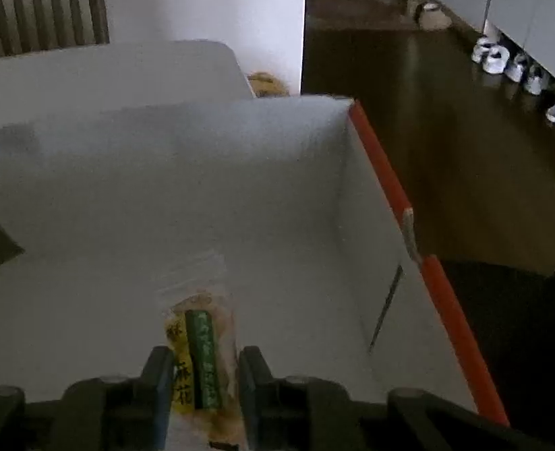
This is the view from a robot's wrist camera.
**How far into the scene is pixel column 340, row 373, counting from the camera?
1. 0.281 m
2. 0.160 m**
1

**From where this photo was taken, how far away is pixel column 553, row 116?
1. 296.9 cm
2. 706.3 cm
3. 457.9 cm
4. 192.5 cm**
4

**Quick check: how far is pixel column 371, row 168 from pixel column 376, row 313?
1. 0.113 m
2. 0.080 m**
2

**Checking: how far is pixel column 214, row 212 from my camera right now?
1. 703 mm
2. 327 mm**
2

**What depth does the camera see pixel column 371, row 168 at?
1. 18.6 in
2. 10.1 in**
2

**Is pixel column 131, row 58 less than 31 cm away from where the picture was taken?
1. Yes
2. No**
2

